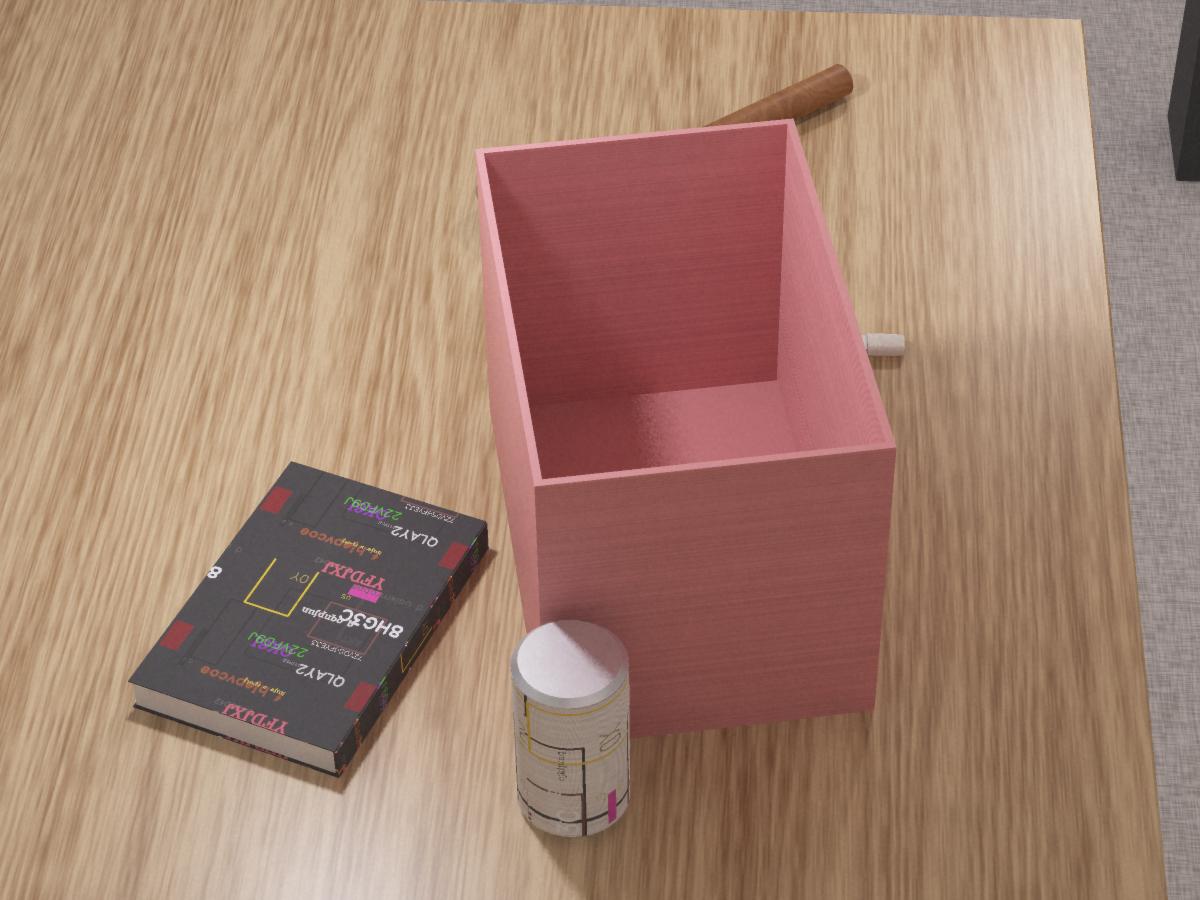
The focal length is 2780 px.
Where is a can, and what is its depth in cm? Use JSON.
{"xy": [571, 727], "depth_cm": 153.7}
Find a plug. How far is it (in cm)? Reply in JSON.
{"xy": [884, 344], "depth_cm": 190.1}
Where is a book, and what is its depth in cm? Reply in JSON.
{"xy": [311, 618], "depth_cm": 170.5}
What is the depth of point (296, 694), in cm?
166.0
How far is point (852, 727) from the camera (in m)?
1.668
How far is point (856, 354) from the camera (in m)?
1.587
